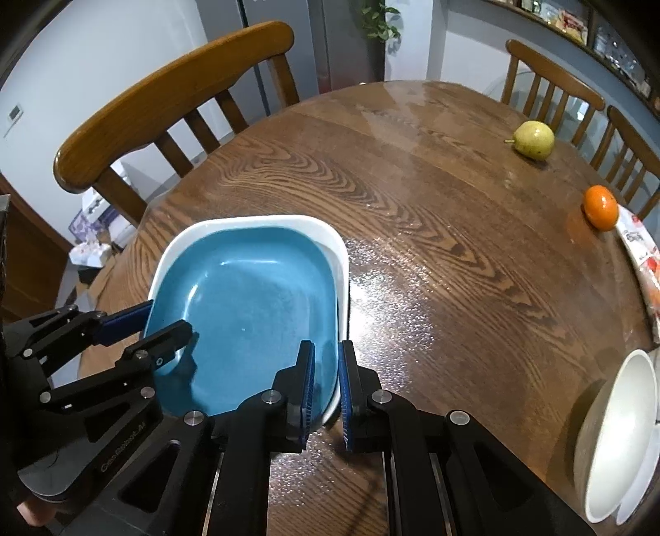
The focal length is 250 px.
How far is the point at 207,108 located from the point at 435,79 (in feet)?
4.52

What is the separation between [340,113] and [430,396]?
337mm

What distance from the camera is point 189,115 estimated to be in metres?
0.30

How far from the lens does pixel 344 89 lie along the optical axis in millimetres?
327

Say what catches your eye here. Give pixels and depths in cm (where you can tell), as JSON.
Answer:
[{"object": "white plate", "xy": [330, 239], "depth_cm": 16.5}, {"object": "white bowl", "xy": [610, 437]}]

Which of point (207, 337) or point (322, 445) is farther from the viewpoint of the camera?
point (207, 337)

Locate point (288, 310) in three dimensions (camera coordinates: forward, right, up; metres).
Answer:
(0.158, -0.025, -0.018)

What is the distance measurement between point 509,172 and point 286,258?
27.5cm

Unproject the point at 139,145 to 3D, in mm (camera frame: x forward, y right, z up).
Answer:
(242, -259, 189)

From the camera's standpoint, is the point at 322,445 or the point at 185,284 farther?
the point at 185,284

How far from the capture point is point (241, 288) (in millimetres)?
169

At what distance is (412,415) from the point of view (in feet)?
0.23

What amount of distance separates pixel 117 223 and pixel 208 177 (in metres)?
1.29

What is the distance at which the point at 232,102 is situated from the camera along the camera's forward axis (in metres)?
0.34

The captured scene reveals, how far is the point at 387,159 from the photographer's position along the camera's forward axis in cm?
23.6

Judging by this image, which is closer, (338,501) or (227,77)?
(338,501)

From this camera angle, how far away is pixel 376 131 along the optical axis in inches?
10.29

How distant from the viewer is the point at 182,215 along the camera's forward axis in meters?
0.23
